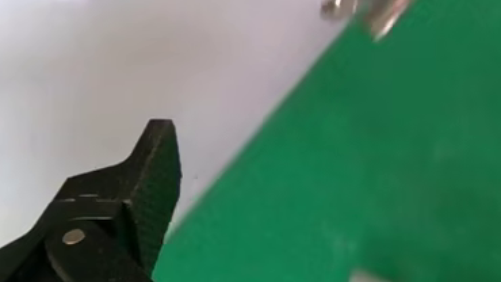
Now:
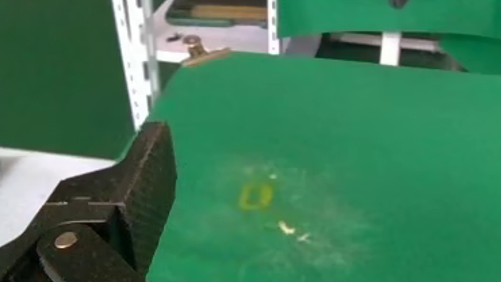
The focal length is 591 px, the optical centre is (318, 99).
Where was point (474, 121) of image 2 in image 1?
out of view
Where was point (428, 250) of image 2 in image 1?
out of view
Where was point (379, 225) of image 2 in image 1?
out of view
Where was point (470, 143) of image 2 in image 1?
out of view
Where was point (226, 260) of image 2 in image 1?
out of view
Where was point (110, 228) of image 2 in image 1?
on the gripper
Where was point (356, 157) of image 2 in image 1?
out of view
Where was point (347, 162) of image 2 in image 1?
out of view
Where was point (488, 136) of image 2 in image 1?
out of view
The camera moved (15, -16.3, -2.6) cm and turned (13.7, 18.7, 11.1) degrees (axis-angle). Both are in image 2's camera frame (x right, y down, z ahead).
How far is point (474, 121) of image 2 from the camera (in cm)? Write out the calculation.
Match in image 1: out of view, so can't triangulate
Depth by eye ≈ 67.6 cm
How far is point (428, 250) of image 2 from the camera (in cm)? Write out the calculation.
Match in image 1: out of view, so can't triangulate
Depth by eye ≈ 52.4 cm
